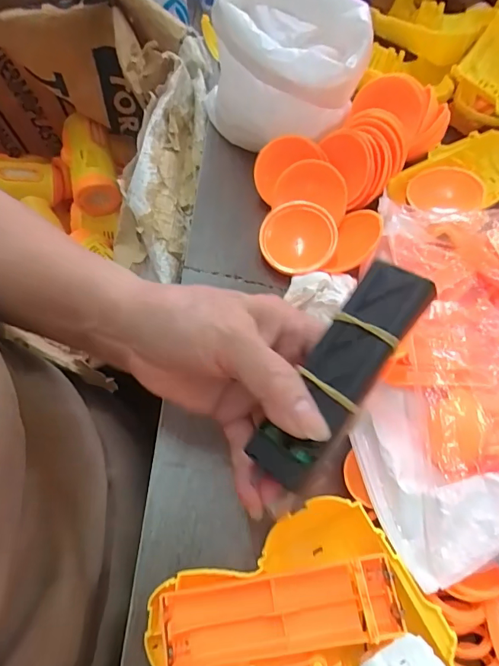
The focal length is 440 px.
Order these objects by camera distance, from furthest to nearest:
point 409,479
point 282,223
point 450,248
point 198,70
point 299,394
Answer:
point 198,70
point 282,223
point 450,248
point 409,479
point 299,394

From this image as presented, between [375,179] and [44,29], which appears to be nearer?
[375,179]

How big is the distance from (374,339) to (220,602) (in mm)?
151

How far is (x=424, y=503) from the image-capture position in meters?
0.238

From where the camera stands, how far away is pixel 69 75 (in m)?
0.505

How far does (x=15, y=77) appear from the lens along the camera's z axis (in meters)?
0.568

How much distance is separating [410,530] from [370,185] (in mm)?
233

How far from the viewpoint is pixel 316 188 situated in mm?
325

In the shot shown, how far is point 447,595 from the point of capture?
0.723ft

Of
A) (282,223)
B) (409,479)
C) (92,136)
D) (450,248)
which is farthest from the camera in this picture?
(92,136)

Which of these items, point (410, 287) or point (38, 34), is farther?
point (38, 34)

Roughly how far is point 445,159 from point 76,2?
384 millimetres

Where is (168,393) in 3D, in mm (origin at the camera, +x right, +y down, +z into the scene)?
(-41, 31, 227)

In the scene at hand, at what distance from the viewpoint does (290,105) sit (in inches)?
12.91

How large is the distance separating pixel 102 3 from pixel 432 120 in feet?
1.141

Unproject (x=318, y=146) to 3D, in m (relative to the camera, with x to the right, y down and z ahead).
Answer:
(0.054, -0.145, 0.344)

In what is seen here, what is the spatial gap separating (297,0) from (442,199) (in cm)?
19.3

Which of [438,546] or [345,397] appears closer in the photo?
[345,397]

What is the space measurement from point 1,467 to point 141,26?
449 mm

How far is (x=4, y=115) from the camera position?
0.584 metres

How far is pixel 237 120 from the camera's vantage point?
36.0cm

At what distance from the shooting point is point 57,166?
1.976 feet

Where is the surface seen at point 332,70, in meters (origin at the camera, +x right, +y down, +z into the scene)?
(0.055, -0.174, 0.293)
